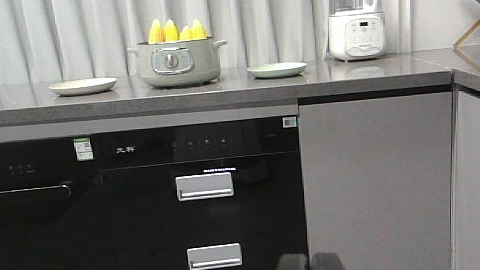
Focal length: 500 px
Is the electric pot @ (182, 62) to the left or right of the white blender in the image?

Left

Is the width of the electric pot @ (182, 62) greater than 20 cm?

No

